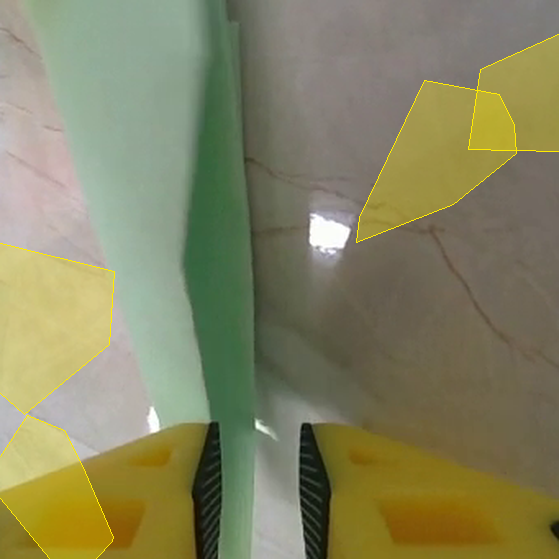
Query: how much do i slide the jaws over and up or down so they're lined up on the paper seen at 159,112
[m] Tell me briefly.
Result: Just 0.015 m to the left and 0.044 m up.
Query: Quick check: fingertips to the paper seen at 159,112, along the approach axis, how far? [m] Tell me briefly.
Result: Looks like 0.024 m.
